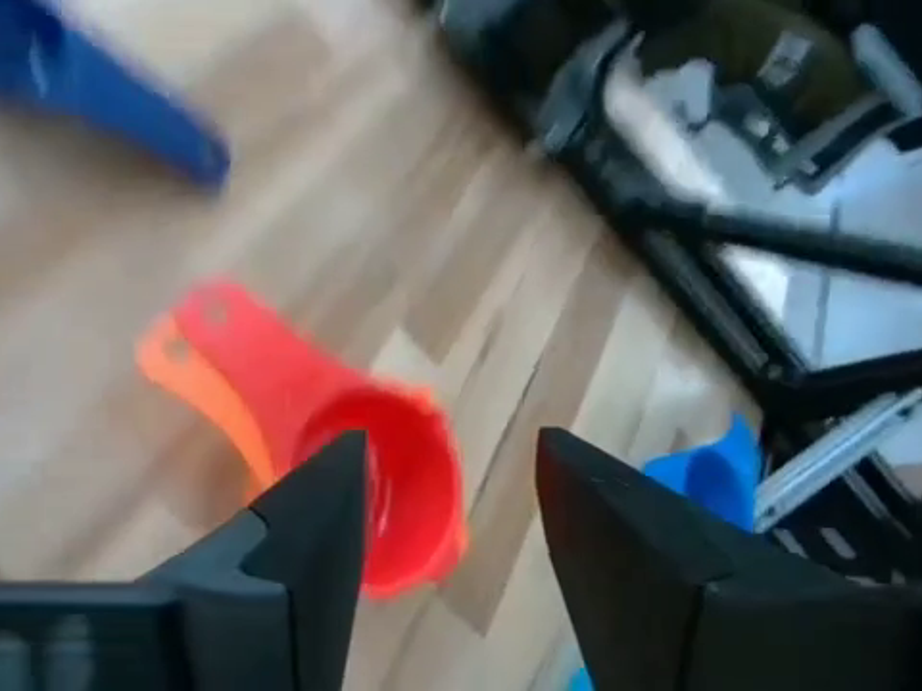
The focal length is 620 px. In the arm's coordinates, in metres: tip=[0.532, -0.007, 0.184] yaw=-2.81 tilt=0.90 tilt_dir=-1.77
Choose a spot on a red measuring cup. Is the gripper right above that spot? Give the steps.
Red measuring cup: at (398, 478)
Spot straight below the gripper: (184, 542)
Error right in the picture ≈ 0.079 m
Error up in the picture ≈ 0.028 m
Picture right, in the arm's axes = (cos(yaw), sin(yaw)) = (cos(-2.81), sin(-2.81)) = (-0.946, -0.326)
Picture up, in the arm's axes = (-sin(yaw), cos(yaw)) = (0.326, -0.946)
Move = error right · picture right + error up · picture up = 0.079 · (-0.946, -0.326) + 0.028 · (0.326, -0.946) = (-0.066, -0.052) m
New position = tip + move = (0.532, -0.007) + (-0.066, -0.052) = (0.466, -0.059) m
Length of the move = √((-0.066)² + (-0.052)²) = 0.084 m
Lined up (within 0.02 m)? 0.084 ≥ 0.02, so no
